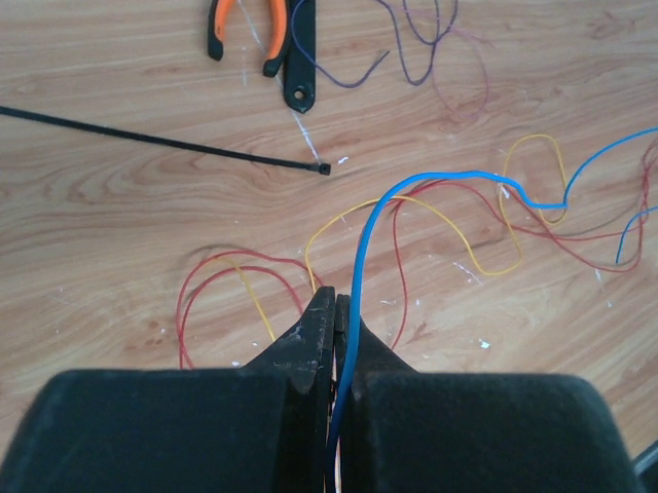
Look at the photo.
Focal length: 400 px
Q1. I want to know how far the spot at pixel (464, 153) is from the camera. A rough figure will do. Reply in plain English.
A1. The distance between the lens and the spot at pixel (464, 153) is 36 cm.

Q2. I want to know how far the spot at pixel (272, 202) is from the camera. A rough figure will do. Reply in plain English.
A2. The distance between the lens and the spot at pixel (272, 202) is 29 cm.

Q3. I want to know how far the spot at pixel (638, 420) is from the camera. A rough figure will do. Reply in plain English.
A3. The distance between the lens and the spot at pixel (638, 420) is 40 cm.

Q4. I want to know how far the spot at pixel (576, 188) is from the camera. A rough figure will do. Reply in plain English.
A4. The distance between the lens and the spot at pixel (576, 188) is 40 cm.

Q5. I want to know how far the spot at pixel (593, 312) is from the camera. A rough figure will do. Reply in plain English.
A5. The distance between the lens and the spot at pixel (593, 312) is 39 cm.

